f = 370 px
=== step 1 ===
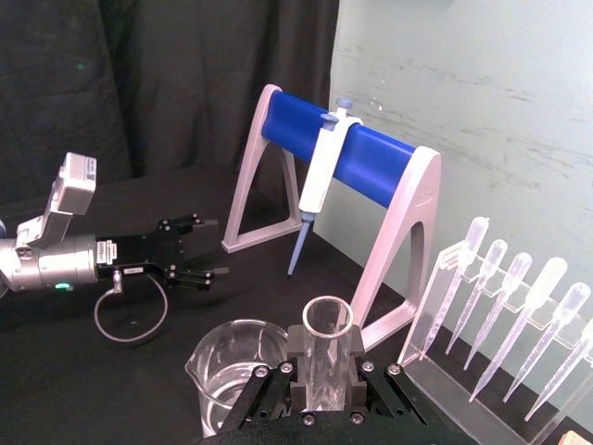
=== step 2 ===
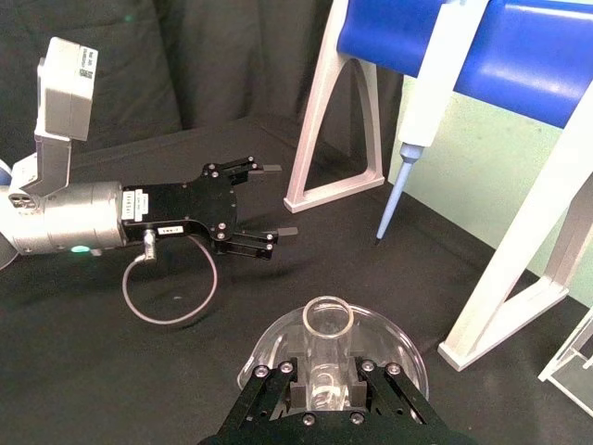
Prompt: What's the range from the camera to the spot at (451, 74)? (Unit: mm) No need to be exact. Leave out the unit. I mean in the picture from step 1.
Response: 712

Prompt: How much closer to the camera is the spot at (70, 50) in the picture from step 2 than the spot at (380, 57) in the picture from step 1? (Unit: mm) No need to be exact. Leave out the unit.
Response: 624

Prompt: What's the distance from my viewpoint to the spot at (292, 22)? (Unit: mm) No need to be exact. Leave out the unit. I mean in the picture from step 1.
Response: 791

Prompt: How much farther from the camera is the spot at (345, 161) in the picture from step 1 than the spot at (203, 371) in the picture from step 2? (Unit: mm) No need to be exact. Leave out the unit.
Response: 115

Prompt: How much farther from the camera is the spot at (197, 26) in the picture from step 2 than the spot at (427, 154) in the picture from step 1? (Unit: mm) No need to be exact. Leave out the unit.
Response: 285

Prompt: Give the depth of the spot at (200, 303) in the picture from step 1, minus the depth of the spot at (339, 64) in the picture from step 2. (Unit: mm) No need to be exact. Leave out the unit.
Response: 109

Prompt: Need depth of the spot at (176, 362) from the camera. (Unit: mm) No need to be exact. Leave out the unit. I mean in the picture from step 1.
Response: 446

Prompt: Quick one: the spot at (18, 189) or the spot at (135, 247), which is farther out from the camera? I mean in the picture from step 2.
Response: spot at (135, 247)

